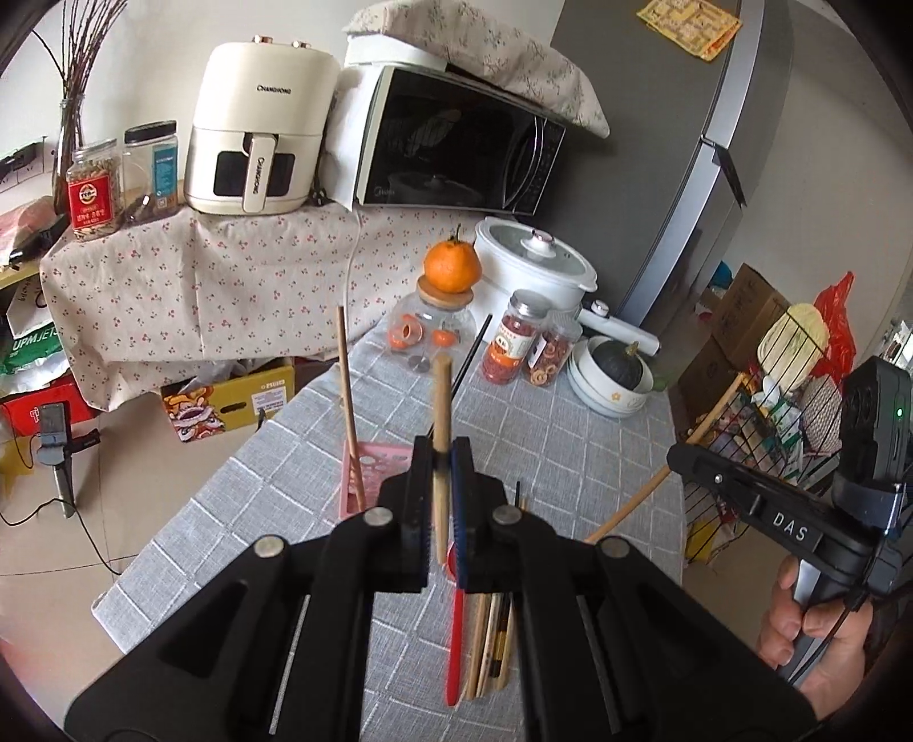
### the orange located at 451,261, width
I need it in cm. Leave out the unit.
7.3

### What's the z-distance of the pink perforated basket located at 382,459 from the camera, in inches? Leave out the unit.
12.3

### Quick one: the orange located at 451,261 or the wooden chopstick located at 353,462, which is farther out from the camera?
orange

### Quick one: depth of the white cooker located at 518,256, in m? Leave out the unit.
0.529

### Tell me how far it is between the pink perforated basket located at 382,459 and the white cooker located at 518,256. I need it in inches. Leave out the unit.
14.9

